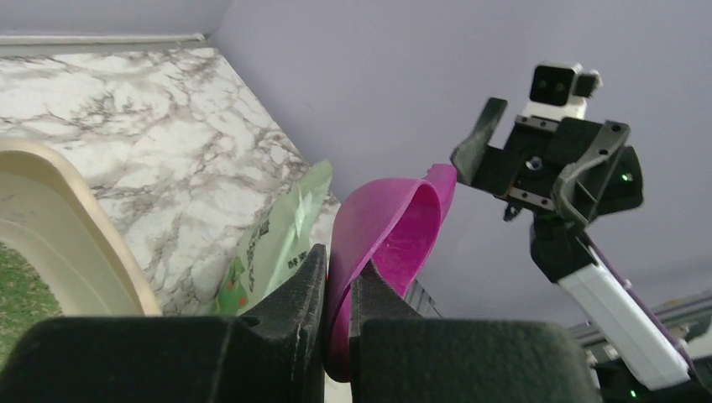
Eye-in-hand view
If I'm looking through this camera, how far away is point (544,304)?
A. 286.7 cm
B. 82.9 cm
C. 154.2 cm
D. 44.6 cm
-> B
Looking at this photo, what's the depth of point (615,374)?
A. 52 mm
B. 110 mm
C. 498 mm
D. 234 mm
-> C
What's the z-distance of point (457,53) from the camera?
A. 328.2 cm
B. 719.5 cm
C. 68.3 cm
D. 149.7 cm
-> C
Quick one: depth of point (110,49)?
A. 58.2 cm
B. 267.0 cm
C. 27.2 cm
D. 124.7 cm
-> A
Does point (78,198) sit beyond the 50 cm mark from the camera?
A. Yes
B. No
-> B
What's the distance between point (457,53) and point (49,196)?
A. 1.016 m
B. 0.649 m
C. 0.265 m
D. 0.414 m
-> B
